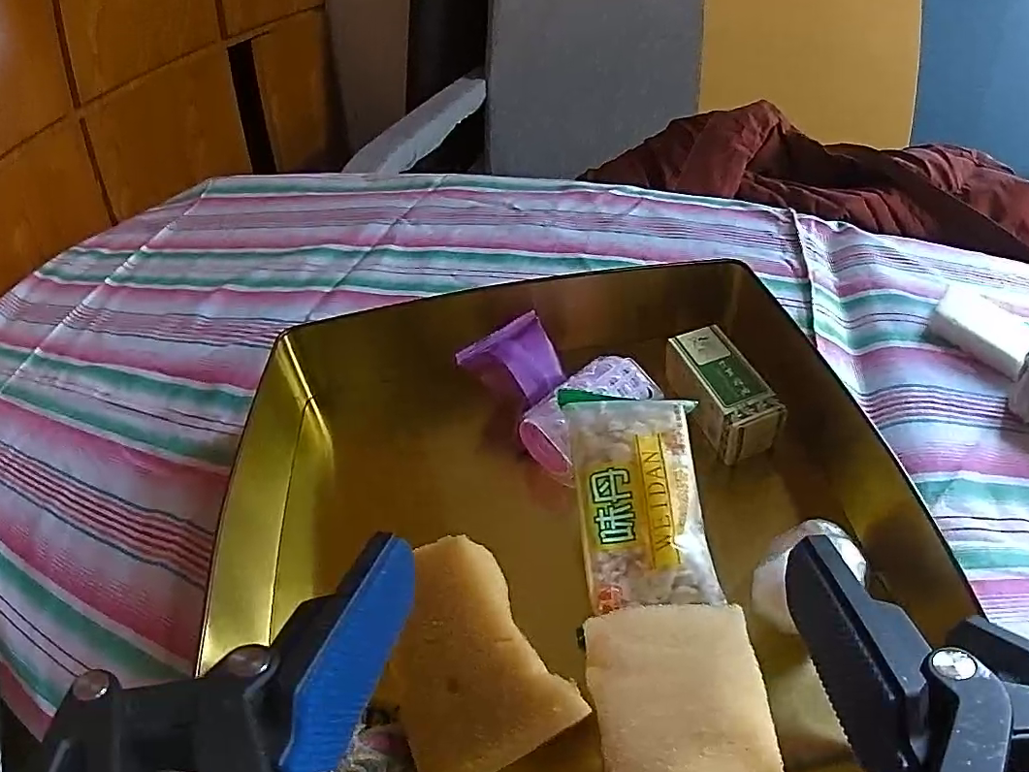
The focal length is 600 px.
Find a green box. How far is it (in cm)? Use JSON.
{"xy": [723, 394], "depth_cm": 28.8}
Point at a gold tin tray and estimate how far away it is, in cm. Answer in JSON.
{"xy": [369, 457], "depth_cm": 30.3}
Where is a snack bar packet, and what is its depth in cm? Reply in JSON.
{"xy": [641, 505], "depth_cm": 23.1}
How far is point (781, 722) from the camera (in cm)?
19.6
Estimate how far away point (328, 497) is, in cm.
28.2
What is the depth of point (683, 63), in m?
0.899
